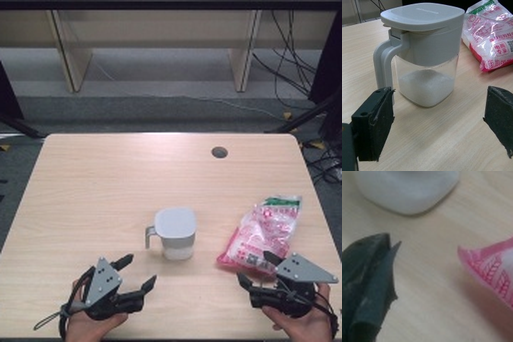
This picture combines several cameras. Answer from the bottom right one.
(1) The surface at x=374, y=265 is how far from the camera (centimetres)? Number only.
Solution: 8.6
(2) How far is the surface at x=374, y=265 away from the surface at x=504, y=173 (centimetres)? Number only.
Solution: 22.5
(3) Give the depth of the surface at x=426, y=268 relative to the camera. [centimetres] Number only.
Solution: 22.3
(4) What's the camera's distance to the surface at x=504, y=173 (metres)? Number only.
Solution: 0.279
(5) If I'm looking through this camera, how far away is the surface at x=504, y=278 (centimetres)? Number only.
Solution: 18.1
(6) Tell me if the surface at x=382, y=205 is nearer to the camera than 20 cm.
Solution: no
